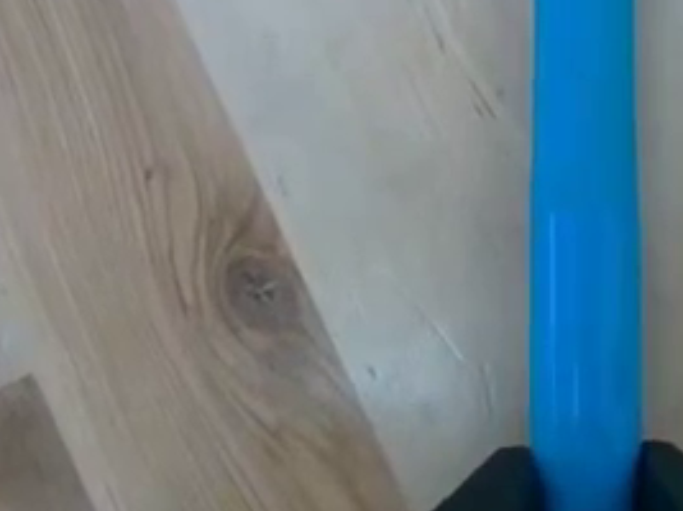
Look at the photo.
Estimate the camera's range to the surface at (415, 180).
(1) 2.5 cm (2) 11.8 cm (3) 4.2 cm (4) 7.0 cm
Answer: 2
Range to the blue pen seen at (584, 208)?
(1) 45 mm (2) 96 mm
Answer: 2
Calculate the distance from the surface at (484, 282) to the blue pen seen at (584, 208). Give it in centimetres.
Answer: 2.1 cm.
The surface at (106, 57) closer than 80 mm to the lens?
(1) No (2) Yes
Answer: 1
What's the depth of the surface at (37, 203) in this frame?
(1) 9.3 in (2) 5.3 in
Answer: 2
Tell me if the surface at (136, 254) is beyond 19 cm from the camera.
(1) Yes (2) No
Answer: 2
